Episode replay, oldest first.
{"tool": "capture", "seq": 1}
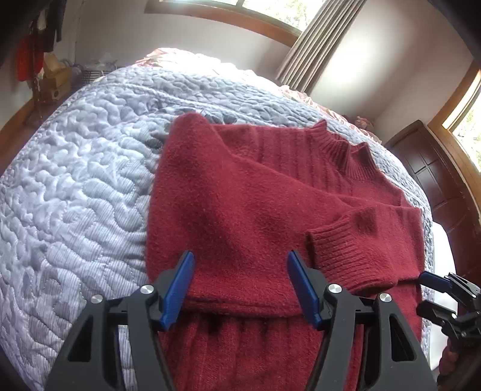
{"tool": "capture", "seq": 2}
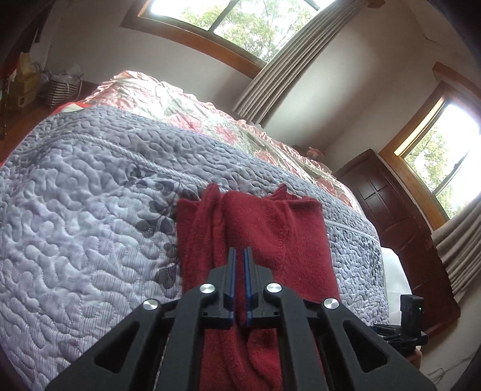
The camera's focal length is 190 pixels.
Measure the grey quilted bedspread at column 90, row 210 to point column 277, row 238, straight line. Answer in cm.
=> 23.3 centimetres.
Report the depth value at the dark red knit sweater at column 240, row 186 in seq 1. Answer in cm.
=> 16.7 centimetres.
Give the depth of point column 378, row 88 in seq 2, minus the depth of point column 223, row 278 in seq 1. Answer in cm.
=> 127.5 centimetres.
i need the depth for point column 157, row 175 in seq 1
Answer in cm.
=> 14.1 centimetres.
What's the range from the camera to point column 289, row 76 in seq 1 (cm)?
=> 125.6 centimetres.
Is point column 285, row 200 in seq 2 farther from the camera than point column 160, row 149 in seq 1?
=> Yes.
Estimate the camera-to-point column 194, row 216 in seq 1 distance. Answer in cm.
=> 13.0 centimetres.
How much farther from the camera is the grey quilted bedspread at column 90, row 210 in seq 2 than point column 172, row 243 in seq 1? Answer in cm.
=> 4.0 centimetres.
